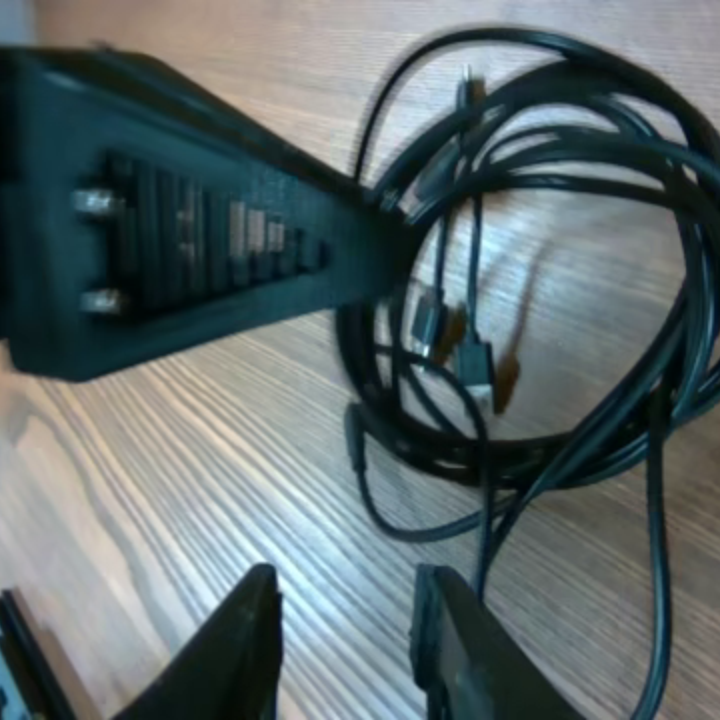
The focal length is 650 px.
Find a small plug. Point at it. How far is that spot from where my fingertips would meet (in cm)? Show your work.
Where the fingertips would meet: pixel (354, 596), depth ≈ 9.5 cm
Small plug: pixel (475, 363), depth ≈ 24.7 cm
Forward = object depth - fingertip depth = 24.7 - 9.5 = 15.2 cm
Right of the fingertips ≈ 4.5 cm
Down from the fingertips ≈ -3.3 cm
Total distance = sqrt(forward^2 + right^2 + down^2) = sqrt(15.2^2 + 4.5^2 + (-3.3)^2) = 16.2 cm
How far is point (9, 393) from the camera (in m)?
0.545
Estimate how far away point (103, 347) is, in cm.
13.7
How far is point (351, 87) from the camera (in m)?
0.332
